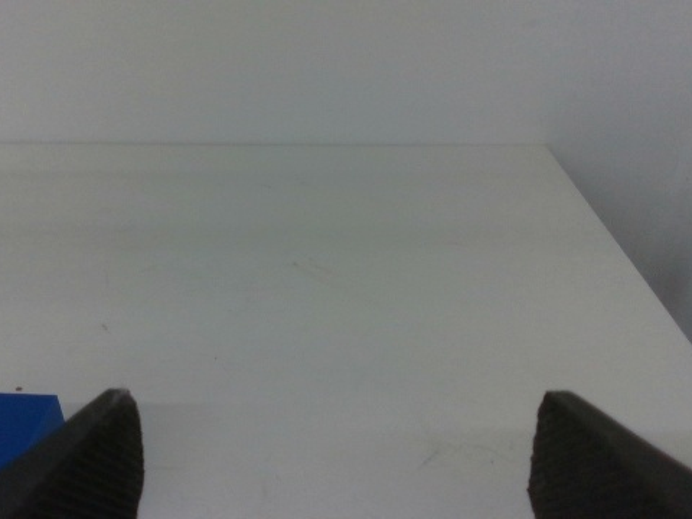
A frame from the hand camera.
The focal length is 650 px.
Q1. Which one is deeper in the image, the point at column 614, row 95 or the point at column 116, row 366? Reply in plain English.
A1. Measured from the camera, the farther of the point at column 116, row 366 and the point at column 614, row 95 is the point at column 614, row 95.

Q2. Report the point-to-point distance between the point at column 116, row 366 and the point at column 400, row 424. A rough figure will do. Reply in plain English.
A2. distance from the point at column 116, row 366 to the point at column 400, row 424 is roughly 16 centimetres

Q3. From the camera, how far is the point at column 315, row 137? A rough figure will do. Reply in plain English.
A3. The camera sees the point at column 315, row 137 at a depth of 63 centimetres.

Q4. distance from camera to the point at column 400, row 424? A rough figure will do. Reply in plain English.
A4. Looking through the camera, the point at column 400, row 424 is about 32 centimetres away.

Q5. How far does the point at column 110, row 394 lie from the point of view of this shot? A rough figure will do. Reply in plain English.
A5. The estimated depth of the point at column 110, row 394 from the camera is 11 centimetres.

Q6. Please determine whether the point at column 421, row 69 is closer to the camera than the point at column 175, row 376.
A6. no

Q7. Please compute the straight-line distance between the point at column 110, row 394 and the point at column 421, row 69. A rough figure will do. Reply in plain English.
A7. Measured point to point, the point at column 110, row 394 and the point at column 421, row 69 are 54 centimetres apart.

